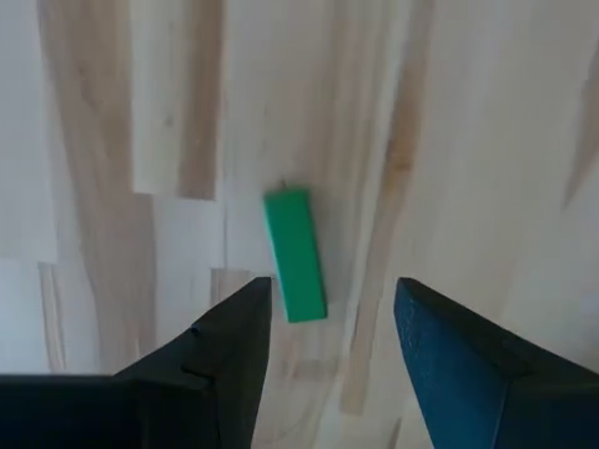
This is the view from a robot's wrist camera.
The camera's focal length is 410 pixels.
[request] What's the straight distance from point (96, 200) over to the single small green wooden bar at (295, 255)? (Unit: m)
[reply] 0.114
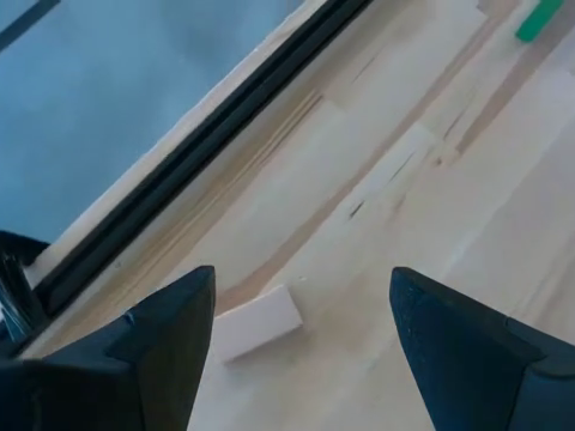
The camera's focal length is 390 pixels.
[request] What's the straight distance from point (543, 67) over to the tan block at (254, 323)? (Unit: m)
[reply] 0.299
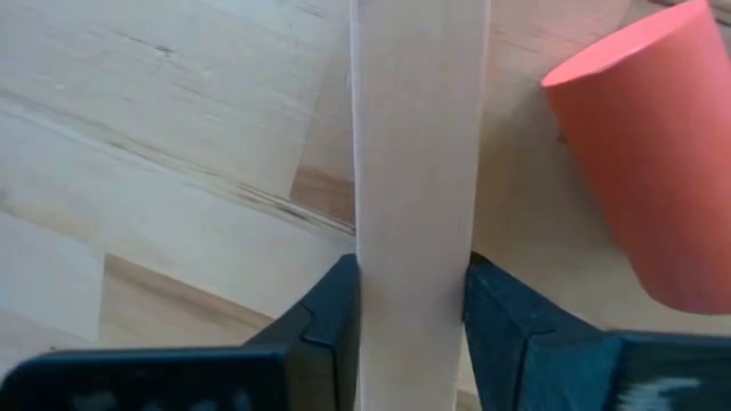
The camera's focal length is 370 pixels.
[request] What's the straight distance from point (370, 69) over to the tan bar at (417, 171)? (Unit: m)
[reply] 0.025
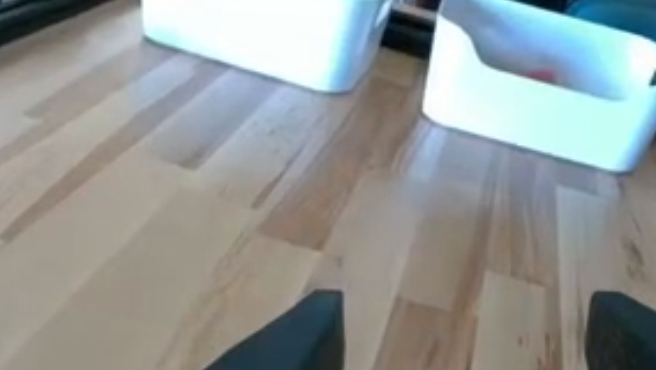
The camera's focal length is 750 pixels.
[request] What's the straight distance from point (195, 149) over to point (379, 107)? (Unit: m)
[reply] 0.173
